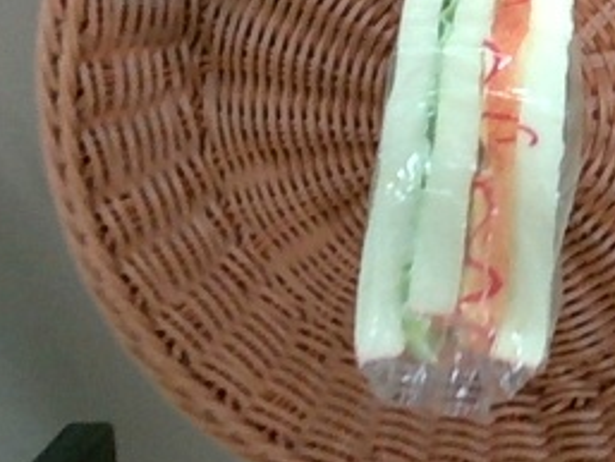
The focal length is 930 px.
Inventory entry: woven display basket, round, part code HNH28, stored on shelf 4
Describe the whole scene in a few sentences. A sandwich in clear plastic wrapping lies in a round, reddish-brown woven basket. It shows white bread with layers of green and orange filling, and there are red squiggly marks along it. The basket sits on a plain grey surface, and a dark object pokes in at the bottom left corner.
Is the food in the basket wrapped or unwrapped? It is wrapped in clear plastic.
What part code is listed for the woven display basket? The part code listed is HNH28.
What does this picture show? It shows a packaged sandwich lying in a round woven basket, seen from above.
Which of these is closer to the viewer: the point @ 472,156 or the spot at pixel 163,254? Going with the point @ 472,156.
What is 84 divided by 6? 84 divided by 6 is 14.
